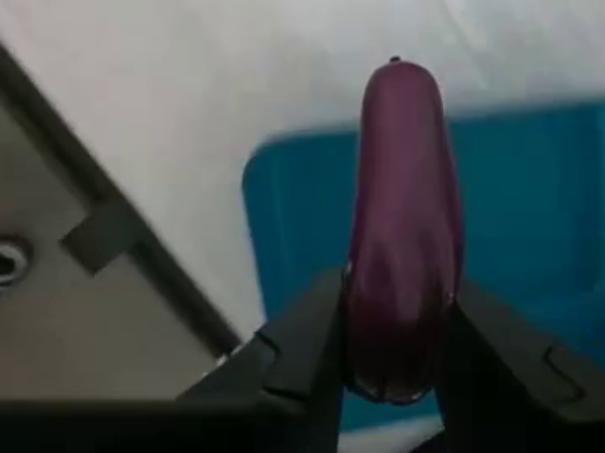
Moving the long eggplant which way, right or left, would make it more off-centre in the picture?

right

Which half of the photo would a careless crop have to discard to lose the long eggplant, left or right?

right

